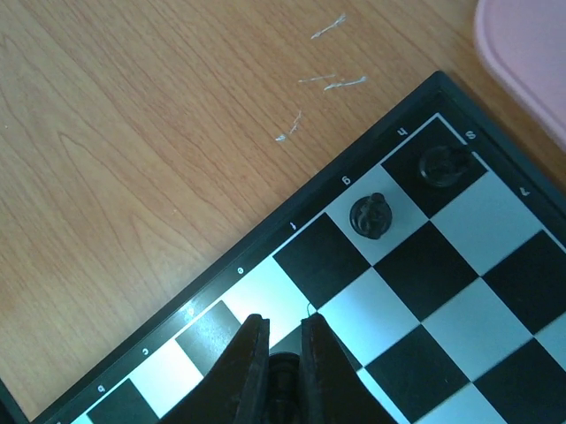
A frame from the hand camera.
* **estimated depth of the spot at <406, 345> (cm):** 14.8
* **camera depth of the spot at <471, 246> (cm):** 14.5
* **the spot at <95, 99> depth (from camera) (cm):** 19.1
